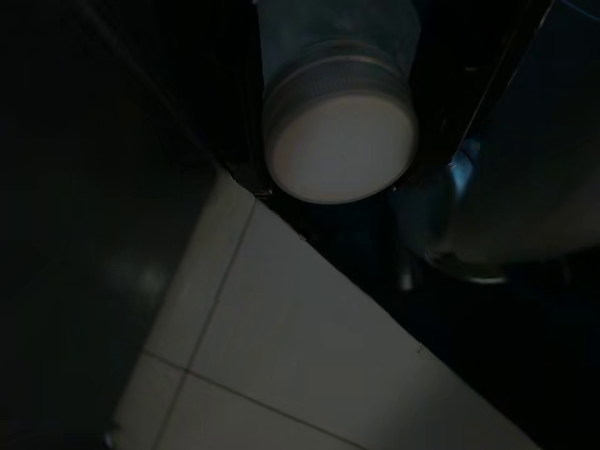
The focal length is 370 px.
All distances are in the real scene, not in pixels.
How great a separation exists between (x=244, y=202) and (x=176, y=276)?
0.576ft

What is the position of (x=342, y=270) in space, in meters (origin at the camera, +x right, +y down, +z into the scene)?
(0.069, 0.064, 0.618)

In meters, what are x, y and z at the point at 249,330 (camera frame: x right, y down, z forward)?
(-0.087, 0.167, 0.631)

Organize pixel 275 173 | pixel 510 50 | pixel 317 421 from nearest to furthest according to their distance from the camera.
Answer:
pixel 510 50 → pixel 275 173 → pixel 317 421

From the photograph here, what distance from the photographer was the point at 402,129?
75mm

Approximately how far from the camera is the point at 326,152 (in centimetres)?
7.9

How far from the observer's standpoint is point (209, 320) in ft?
2.13

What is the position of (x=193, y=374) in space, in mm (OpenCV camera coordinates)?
(-185, 245, 637)

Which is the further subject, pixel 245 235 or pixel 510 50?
pixel 245 235

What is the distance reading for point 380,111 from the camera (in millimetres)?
72

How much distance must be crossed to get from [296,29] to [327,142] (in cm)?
3.2

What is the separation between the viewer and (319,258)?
631 millimetres

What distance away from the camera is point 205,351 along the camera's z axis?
640 mm

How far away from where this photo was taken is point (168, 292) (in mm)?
590

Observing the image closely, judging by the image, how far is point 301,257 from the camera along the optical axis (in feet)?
2.09

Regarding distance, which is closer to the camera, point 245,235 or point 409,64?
point 409,64

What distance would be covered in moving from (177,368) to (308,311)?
0.25 meters

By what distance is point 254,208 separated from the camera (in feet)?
2.23

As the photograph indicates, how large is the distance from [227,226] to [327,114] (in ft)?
1.97

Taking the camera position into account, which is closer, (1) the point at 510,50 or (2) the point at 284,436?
(1) the point at 510,50

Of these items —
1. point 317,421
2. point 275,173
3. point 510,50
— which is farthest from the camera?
point 317,421

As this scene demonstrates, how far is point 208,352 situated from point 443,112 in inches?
25.10
